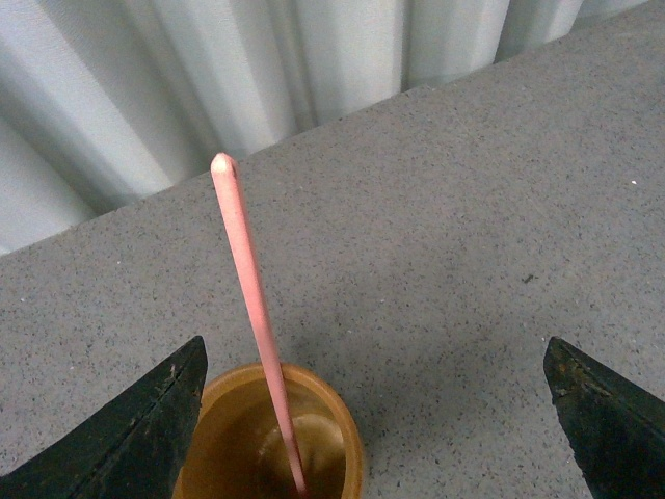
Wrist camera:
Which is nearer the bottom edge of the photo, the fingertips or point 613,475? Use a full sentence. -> Point 613,475 is nearer the bottom of the photo than the fingertips.
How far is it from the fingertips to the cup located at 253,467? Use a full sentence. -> The straight-line distance between the gripper tips and the cup located at 253,467 is 17.4 centimeters.
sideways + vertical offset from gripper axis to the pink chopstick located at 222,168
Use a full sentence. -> In the gripper frame, pointing the fingers straight at the pink chopstick located at 222,168 calls for a shift of 4.1 centimeters to the left and 3.0 centimeters up.
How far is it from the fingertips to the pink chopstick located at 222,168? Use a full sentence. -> The straight-line distance between the gripper tips and the pink chopstick located at 222,168 is 6.8 centimeters.
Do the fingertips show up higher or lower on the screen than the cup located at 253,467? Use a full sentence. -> The fingertips are higher in the picture.
